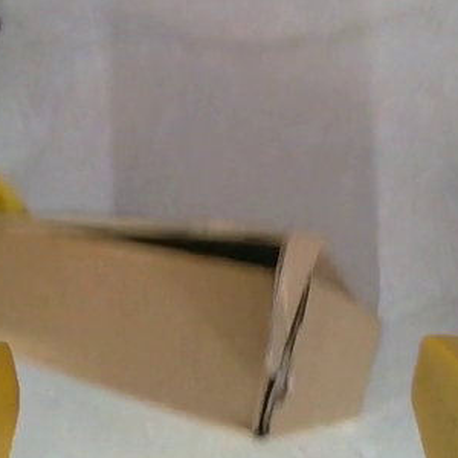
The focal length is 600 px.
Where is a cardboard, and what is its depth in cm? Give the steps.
Location: (232, 327)
Endpoints: (132, 394), (180, 226)
Size in the image = sqrt((180 - 132)^2 + (394 - 226)^2) = 175 px
True size: about 5.6 cm
Distance = focal length * true size / size in the image = 600 * 5.6 / 175 = 19.2 cm
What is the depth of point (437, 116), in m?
0.353
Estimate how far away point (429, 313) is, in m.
0.308
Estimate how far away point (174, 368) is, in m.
0.187
